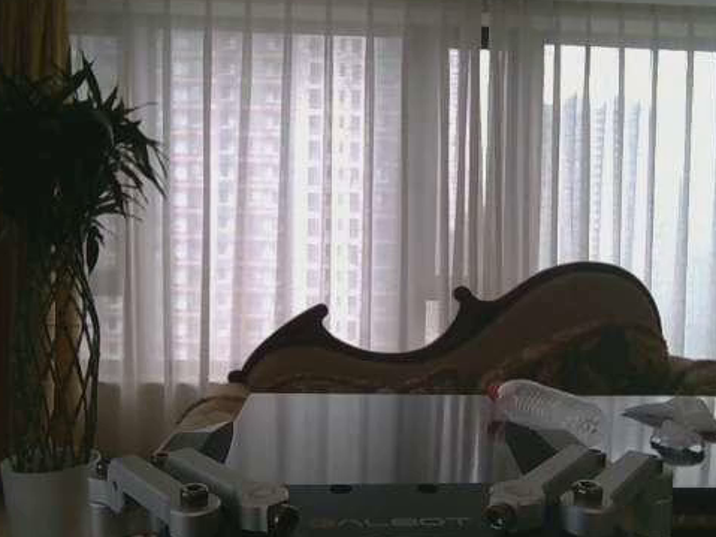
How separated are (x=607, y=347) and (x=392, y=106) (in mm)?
1506

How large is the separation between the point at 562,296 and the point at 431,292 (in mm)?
745

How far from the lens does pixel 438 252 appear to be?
289.6 centimetres

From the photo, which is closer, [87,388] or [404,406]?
[404,406]

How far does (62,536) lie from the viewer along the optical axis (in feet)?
6.309

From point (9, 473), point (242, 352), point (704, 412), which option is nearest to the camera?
point (704, 412)

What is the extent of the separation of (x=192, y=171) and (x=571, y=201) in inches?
73.18

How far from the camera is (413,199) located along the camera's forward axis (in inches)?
113.63

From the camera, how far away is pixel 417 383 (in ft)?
6.846

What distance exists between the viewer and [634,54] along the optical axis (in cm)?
300.9

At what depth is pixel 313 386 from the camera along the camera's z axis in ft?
6.338

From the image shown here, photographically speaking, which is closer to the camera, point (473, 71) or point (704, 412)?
point (704, 412)

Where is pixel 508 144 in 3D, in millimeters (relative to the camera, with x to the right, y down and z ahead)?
(739, -608, 2946)

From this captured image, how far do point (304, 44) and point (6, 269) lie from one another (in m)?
1.707

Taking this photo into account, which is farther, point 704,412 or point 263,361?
point 263,361

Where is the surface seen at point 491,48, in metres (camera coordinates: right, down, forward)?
(0.648, -1.073, 2.945)

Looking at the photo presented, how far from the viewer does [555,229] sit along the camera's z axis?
2965 mm

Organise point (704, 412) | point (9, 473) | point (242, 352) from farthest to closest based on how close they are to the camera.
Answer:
1. point (242, 352)
2. point (9, 473)
3. point (704, 412)

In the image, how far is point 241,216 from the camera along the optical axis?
2800mm

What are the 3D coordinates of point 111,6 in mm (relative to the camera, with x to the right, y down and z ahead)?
(-1144, -1212, 2739)

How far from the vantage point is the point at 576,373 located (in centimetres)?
204.3

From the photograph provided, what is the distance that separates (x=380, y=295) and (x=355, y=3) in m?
1.397

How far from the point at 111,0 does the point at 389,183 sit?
1.537m
